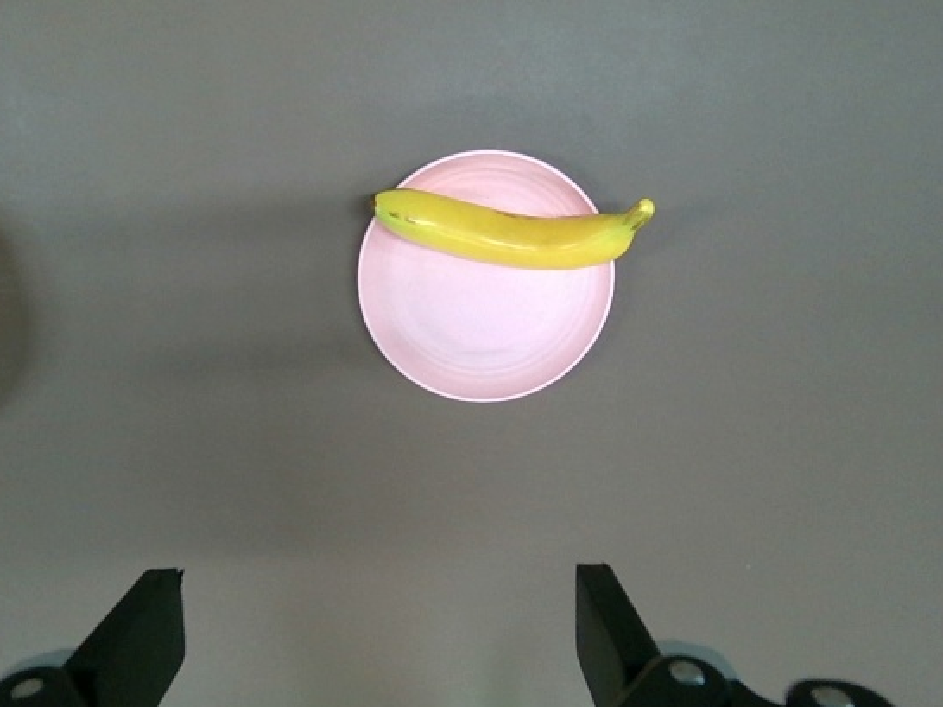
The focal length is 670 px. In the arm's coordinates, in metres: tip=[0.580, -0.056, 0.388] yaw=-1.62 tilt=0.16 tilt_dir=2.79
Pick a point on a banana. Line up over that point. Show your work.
Banana: at (444, 223)
Going straight down, the gripper lands at: (427, 283)
Offset right in the image ≈ 0.013 m
Offset up in the image ≈ 0.052 m
Image right, in the arm's axes = (cos(yaw), sin(yaw)) = (cos(-1.62), sin(-1.62)) = (-0.049, -0.999)
Image up, in the arm's axes = (-sin(yaw), cos(yaw)) = (0.999, -0.049)
Move = offset right × image right + offset up × image up = 0.013 × (-0.049, -0.999) + 0.052 × (0.999, -0.049) = (0.051, -0.016) m
New position = tip + move = (0.580, -0.056) + (0.051, -0.016) = (0.631, -0.072) m
Distance to move = √(0.051² + (-0.016)²) = 0.053 m
Already lined up (within 0.02 m)? 0.053 ≥ 0.02, so no
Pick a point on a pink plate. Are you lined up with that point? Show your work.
Pink plate: at (475, 331)
Going straight down, the gripper lands at: (427, 283)
Offset right in the image ≈ 0.039 m
Offset up in the image ≈ -0.040 m
Image right, in the arm's axes = (cos(yaw), sin(yaw)) = (cos(-1.62), sin(-1.62)) = (-0.049, -0.999)
Image up, in the arm's axes = (-sin(yaw), cos(yaw)) = (0.999, -0.049)
Move = offset right × image right + offset up × image up = 0.039 × (-0.049, -0.999) + (-0.040) × (0.999, -0.049) = (-0.042, -0.037) m
New position = tip + move = (0.580, -0.056) + (-0.042, -0.037) = (0.538, -0.093) m
Distance to move = √((-0.042)² + (-0.037)²) = 0.056 m
Lined up (within 0.02 m)? 0.056 ≥ 0.02, so no
